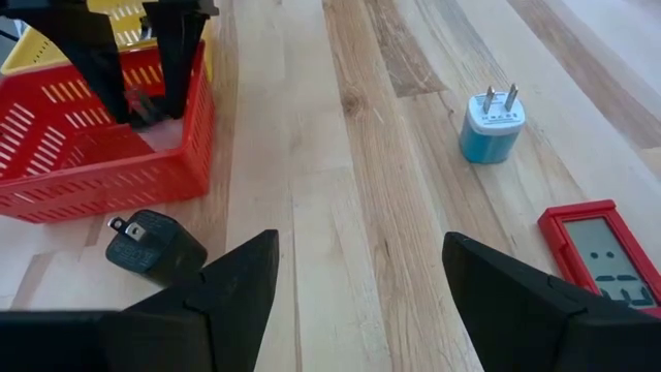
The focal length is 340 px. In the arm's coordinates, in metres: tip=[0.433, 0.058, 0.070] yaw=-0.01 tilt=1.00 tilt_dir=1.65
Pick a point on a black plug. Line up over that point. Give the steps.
Black plug: pixel (155, 246)
Going straight down, the gripper lands at: (374, 316)
Error right in the image ≈ -0.108 m
Error up in the image ≈ 0.028 m
Image right, in the arm's axes = (cos(yaw), sin(yaw)) = (cos(-0.01), sin(-0.01)) = (1.000, -0.010)
Image up, in the arm's axes = (-sin(yaw), cos(yaw)) = (0.010, 1.000)
Move = error right × image right + error up × image up = -0.108 × (1.000, -0.010) + 0.028 × (0.010, 1.000) = (-0.108, 0.029) m
New position = tip + move = (0.433, 0.058) + (-0.108, 0.029) = (0.325, 0.087) m
Length of the move = √((-0.108)² + 0.029²) = 0.112 m
Lined up before moving (within 0.02 m)? 0.112 ≥ 0.02, so no
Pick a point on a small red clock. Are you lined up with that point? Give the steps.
Small red clock: pixel (605, 253)
Going straight down, the gripper lands at: (374, 316)
Error right in the image ≈ 0.117 m
Error up in the image ≈ 0.022 m
Image right, in the arm's axes = (cos(yaw), sin(yaw)) = (cos(-0.01), sin(-0.01)) = (1.000, -0.010)
Image up, in the arm's axes = (-sin(yaw), cos(yaw)) = (0.010, 1.000)
Move = error right × image right + error up × image up = 0.117 × (1.000, -0.010) + 0.022 × (0.010, 1.000) = (0.117, 0.021) m
New position = tip + move = (0.433, 0.058) + (0.117, 0.021) = (0.550, 0.079) m
Length of the move = √(0.117² + 0.021²) = 0.119 m
Lined up (within 0.02 m)? 0.119 ≥ 0.02, so no
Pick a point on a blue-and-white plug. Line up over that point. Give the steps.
Blue-and-white plug: pixel (494, 126)
Going straight down, the gripper lands at: (374, 316)
Error right in the image ≈ 0.077 m
Error up in the image ≈ 0.093 m
Image right, in the arm's axes = (cos(yaw), sin(yaw)) = (cos(-0.01), sin(-0.01)) = (1.000, -0.010)
Image up, in the arm's axes = (-sin(yaw), cos(yaw)) = (0.010, 1.000)
Move = error right × image right + error up × image up = 0.077 × (1.000, -0.010) + 0.093 × (0.010, 1.000) = (0.078, 0.092) m
New position = tip + move = (0.433, 0.058) + (0.078, 0.092) = (0.511, 0.150) m
Length of the move = √(0.078² + 0.092²) = 0.121 m
Lined up before moving (within 0.02 m)? 0.121 ≥ 0.02, so no
